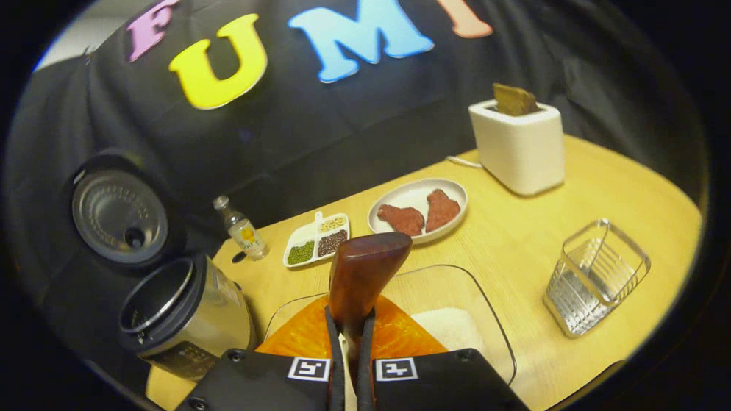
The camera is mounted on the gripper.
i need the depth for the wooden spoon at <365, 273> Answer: 88 millimetres
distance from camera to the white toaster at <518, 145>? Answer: 322 millimetres
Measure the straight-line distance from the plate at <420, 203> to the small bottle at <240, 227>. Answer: 425 millimetres
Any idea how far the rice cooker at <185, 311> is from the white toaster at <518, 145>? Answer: 562 millimetres
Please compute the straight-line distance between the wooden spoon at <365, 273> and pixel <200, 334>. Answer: 279 millimetres
